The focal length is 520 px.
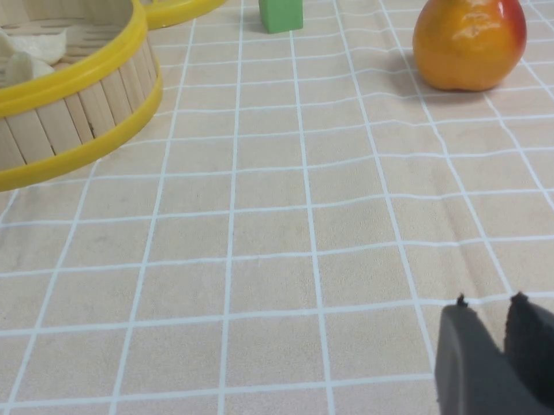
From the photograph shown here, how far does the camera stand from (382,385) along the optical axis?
231 millimetres

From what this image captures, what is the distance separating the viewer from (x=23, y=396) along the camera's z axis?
242 mm

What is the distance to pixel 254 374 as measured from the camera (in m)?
0.241

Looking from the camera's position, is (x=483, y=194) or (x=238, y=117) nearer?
(x=483, y=194)

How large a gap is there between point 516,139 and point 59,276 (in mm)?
305

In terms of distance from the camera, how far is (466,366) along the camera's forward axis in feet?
0.280

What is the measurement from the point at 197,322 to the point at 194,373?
0.029 m

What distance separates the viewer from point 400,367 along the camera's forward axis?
237 mm

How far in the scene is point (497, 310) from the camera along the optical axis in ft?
0.843

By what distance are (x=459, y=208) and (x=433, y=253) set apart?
1.64 inches

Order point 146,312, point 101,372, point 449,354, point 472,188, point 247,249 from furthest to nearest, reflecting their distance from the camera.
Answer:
point 472,188, point 247,249, point 146,312, point 101,372, point 449,354

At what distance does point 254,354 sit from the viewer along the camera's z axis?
249mm

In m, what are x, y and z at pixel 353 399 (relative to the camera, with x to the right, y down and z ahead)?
(0.033, 0.084, 0.228)

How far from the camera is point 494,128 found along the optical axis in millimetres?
371

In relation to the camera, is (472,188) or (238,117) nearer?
(472,188)

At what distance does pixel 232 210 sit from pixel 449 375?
24.7 cm

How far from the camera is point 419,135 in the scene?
1.215ft

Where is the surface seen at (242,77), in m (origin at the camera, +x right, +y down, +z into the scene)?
(-0.030, -0.112, 0.453)

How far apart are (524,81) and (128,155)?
31.1cm

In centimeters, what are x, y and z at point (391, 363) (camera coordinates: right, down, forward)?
(5.3, 7.2, 23.9)

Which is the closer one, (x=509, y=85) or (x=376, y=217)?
(x=376, y=217)

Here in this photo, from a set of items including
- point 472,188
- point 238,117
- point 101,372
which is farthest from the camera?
point 238,117

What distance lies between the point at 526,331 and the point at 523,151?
28.7cm
